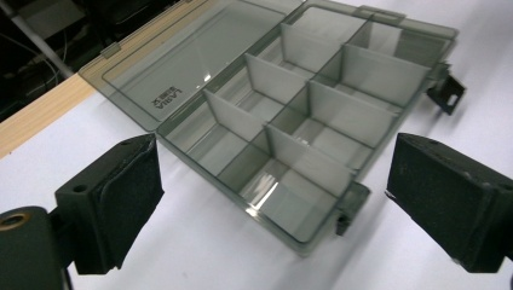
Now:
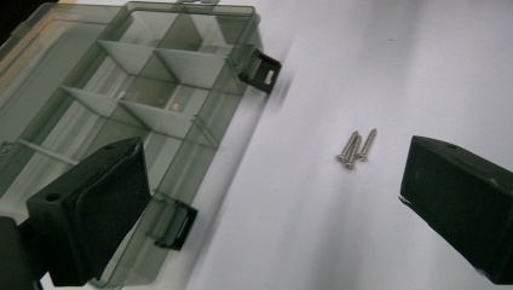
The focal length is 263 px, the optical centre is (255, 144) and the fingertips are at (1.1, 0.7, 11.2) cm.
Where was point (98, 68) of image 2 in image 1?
[267, 47]
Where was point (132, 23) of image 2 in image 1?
[303, 16]
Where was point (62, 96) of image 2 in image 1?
[241, 61]
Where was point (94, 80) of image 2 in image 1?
[261, 55]
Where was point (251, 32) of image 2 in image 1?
[448, 53]
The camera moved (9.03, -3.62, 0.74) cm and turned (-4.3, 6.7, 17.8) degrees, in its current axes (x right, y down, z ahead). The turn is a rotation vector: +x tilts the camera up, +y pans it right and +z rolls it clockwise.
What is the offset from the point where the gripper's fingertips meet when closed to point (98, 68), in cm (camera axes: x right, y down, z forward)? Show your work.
In image 1: (267, 47)
Lens distortion: small
With the camera's turn undone = (267, 47) rotated by (4.3, -6.7, -17.8) degrees = (202, 29)
Disparity in x = 202 - 98 = 104 px
Pixels from centre = 202 - 255 = -53 px
Depth = (focal length · move right - pixels from centre · move ahead) / disparity = (263 · 9.03 - (-53) · 0.74) / 104 = (2374.89 - (-39.22)) / 104 = 2414.11 / 104 = 23.2 cm
Right of the camera ≈ -14.0 cm
Down from the camera ≈ -6.8 cm
Offset = (right, down, depth) - fingertips = (-14.0, -6.8, 23.2) - (1.1, 0.7, 11.2) = (-15.1, -7.5, 12.0) cm
Between the fingers? no
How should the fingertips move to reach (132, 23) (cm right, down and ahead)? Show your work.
In image 1: (303, 16)
Lens distortion: small
With the camera's turn undone = (303, 16) rotated by (4.3, -6.7, -17.8) degrees = (228, -13)
Disparity in x = 228 - 132 = 96 px
Pixels from centre = 228 - 255 = -27 px
Depth = (focal length · move right - pixels from centre · move ahead) / disparity = (263 · 9.03 - (-27) · 0.74) / 96 = (2374.89 - (-19.98)) / 96 = 2394.87 / 96 = 24.9 cm
Right of the camera ≈ -11.8 cm
Down from the camera ≈ -11.6 cm
Offset = (right, down, depth) - fingertips = (-11.8, -11.6, 24.9) - (1.1, 0.7, 11.2) = (-12.9, -12.3, 13.7) cm
Between the fingers? no
